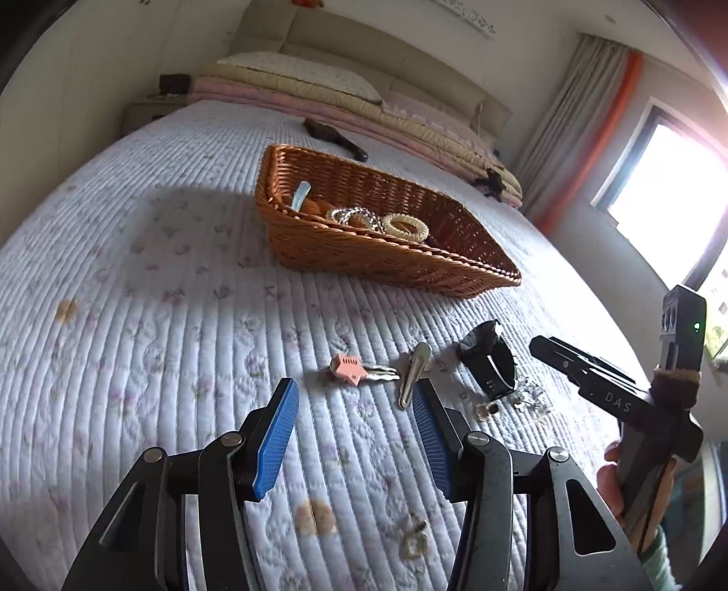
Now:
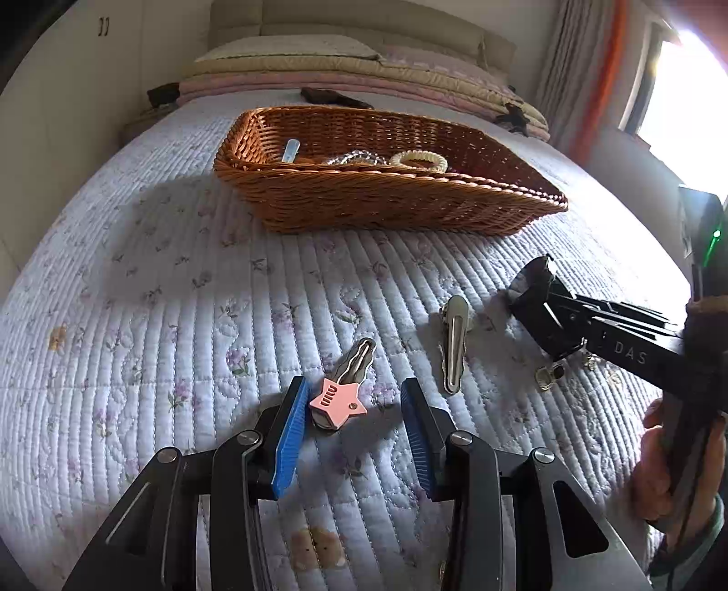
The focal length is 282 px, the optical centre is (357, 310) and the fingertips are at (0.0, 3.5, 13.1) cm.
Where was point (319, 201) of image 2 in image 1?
[330, 250]
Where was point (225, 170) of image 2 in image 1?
[266, 208]
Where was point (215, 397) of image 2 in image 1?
[235, 393]
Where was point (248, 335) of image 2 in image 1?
[263, 347]
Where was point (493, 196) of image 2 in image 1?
[462, 270]
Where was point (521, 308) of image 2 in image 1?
[469, 358]
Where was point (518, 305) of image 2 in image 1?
[467, 355]
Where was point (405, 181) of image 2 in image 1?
[401, 251]
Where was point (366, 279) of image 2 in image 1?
[355, 319]
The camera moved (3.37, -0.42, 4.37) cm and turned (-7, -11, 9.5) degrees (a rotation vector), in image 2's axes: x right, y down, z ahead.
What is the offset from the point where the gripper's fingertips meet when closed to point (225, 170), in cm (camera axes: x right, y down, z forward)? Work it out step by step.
Match in image 1: (266, 208)
Lens distortion: too large to triangulate
Depth ≈ 12.8 cm
Right of the camera ≈ -7.2 cm
Down from the camera ≈ -7.7 cm
Offset = (right, down, depth) − fingertips = (-7.2, -7.7, 12.8) − (0.0, 3.5, 13.1) = (-7.2, -11.2, -0.3) cm
Would the fingertips close on that exact spot? no
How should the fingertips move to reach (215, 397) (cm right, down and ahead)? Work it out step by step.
Match in image 1: (235, 393)
Lens distortion: too large to triangulate
Depth ≈ 11.5 cm
Right of the camera ≈ -6.6 cm
Down from the camera ≈ 4.0 cm
Offset = (right, down, depth) − fingertips = (-6.6, 4.0, 11.5) − (0.0, 3.5, 13.1) = (-6.6, 0.5, -1.6) cm
Would the fingertips close on that exact spot? no
